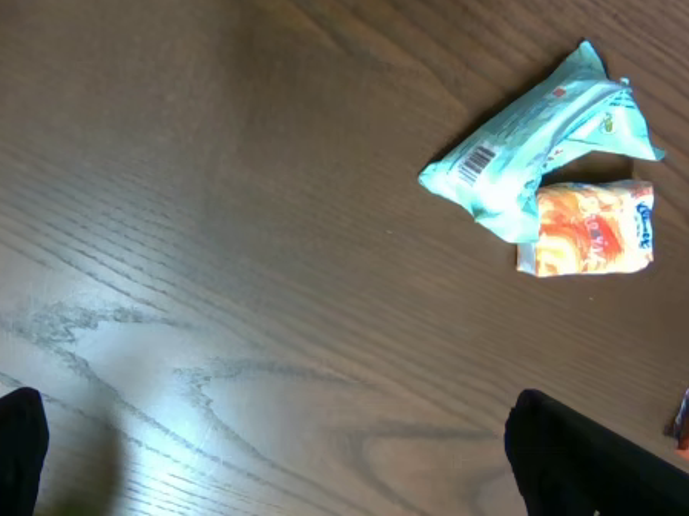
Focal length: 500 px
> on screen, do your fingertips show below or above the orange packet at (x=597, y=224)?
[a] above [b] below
[b]
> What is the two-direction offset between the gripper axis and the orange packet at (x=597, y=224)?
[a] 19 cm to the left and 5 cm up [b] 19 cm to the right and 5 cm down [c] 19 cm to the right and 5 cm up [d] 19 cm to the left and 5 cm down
[b]
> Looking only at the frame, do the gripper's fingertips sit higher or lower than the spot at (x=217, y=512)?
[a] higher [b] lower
[a]
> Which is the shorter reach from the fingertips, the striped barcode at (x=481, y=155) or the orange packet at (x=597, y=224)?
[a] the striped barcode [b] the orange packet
[a]
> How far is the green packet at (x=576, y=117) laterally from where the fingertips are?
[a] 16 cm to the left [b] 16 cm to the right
[b]
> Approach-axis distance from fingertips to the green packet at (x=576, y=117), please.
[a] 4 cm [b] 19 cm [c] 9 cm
[b]
